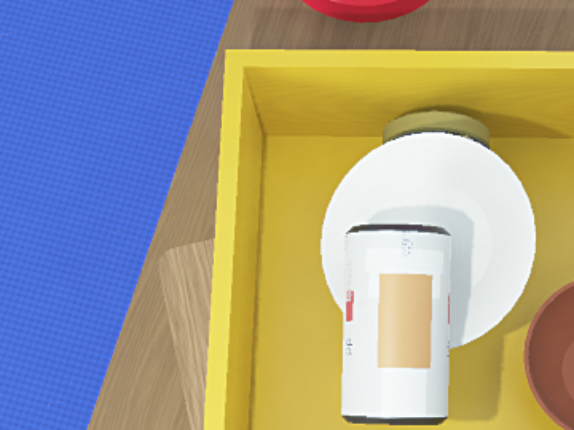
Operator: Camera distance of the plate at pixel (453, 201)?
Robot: roughly 105.2 centimetres
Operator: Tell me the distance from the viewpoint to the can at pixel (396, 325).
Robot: roughly 96.7 centimetres
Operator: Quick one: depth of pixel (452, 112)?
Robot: roughly 109.7 centimetres
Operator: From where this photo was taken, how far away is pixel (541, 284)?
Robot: roughly 112.6 centimetres
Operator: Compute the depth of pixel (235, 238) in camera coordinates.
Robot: roughly 104.0 centimetres
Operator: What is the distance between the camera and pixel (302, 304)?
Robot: roughly 113.8 centimetres
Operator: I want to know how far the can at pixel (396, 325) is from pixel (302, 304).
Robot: roughly 17.9 centimetres
